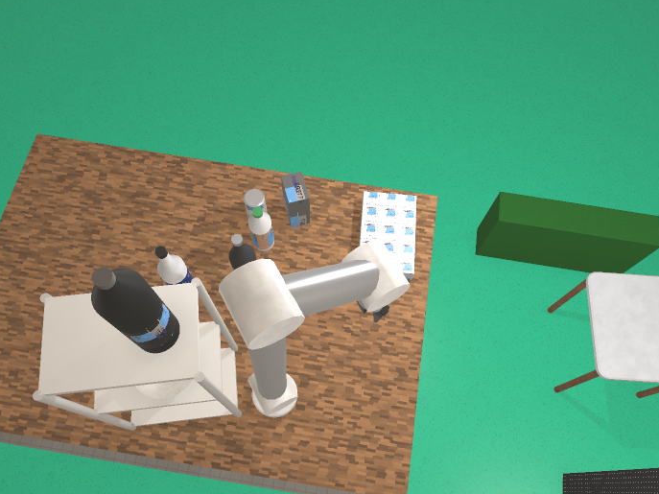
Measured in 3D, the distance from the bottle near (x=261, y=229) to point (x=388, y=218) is 0.4 m.
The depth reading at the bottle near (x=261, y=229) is 1.7 m.
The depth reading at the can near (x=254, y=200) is 1.8 m.
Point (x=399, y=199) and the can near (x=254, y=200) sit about 0.5 m from each other.
